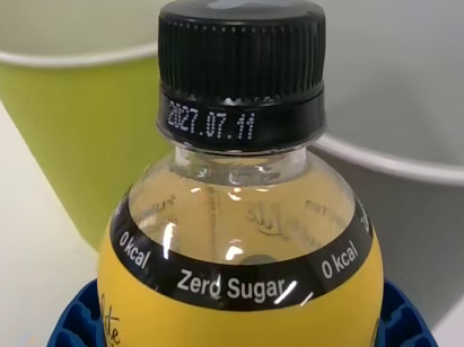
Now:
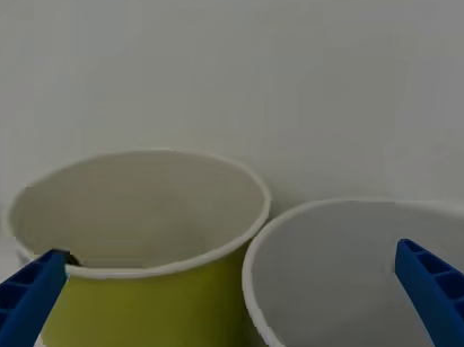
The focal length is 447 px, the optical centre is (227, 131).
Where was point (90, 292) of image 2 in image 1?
[64, 86]
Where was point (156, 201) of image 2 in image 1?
[127, 3]
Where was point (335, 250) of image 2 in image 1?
[327, 30]
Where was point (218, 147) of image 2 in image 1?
out of view
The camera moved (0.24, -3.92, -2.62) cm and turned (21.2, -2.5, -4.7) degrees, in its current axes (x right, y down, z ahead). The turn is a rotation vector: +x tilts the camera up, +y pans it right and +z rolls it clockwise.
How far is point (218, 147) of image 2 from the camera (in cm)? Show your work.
Match in image 1: out of view, so can't triangulate
Estimated depth: about 42.9 cm
